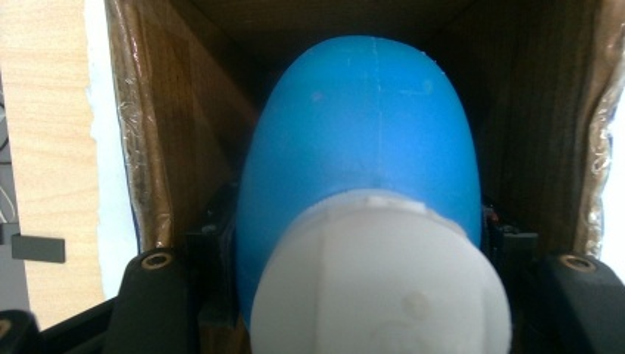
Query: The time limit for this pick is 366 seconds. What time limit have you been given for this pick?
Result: 366 seconds
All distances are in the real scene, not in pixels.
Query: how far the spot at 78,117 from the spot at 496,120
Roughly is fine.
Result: ~28 cm
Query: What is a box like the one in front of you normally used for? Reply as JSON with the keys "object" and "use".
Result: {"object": "box", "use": "storing or carrying things"}
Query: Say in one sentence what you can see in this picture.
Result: A blue bottle-like container with a white top sits between my dark gripper fingers, with an open brown cardboard box around it on a light wooden surface.
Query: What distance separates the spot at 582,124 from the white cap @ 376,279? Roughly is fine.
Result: Estimated: 6 cm.
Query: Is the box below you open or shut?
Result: The box is open.
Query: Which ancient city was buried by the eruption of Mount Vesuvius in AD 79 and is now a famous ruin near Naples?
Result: Pompeii
